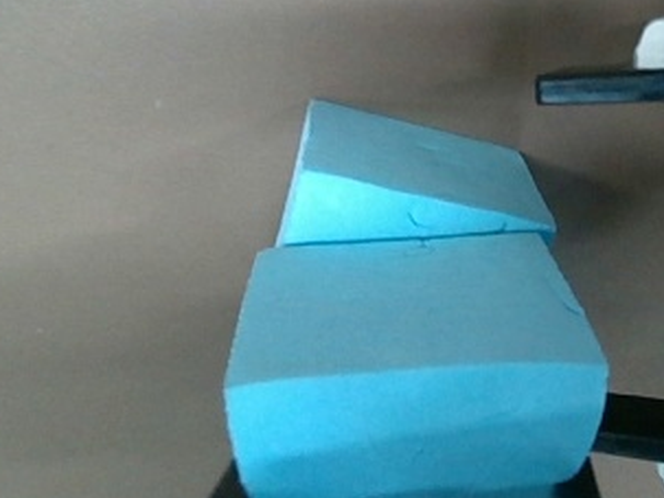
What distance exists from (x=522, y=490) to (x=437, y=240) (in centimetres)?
6.0

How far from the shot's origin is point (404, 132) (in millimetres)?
231

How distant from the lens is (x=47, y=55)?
0.780 ft

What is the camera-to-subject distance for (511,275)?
0.537 ft

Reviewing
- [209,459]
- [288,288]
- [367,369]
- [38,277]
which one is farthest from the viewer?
[209,459]

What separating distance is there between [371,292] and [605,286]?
12.7 centimetres

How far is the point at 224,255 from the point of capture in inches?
10.27

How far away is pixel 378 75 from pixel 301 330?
0.352ft

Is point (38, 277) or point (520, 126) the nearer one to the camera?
point (520, 126)

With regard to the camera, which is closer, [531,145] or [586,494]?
[586,494]

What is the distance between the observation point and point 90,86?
0.24 m

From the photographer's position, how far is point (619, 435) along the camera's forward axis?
8.69 inches

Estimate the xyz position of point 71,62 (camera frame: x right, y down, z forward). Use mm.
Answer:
(-69, -51, 238)

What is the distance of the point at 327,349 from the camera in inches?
5.56

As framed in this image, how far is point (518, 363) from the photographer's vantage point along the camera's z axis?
13.1cm

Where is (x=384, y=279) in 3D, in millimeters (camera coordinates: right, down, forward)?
(10, 6, 166)

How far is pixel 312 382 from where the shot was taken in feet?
0.44

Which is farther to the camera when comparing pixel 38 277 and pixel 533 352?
pixel 38 277

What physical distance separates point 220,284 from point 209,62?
0.222 ft

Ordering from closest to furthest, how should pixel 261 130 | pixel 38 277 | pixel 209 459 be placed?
pixel 261 130, pixel 38 277, pixel 209 459

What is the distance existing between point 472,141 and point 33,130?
0.398ft

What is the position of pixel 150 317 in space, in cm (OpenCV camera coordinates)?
(-5.4, 2.0, 27.1)

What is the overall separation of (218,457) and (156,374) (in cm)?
3.6
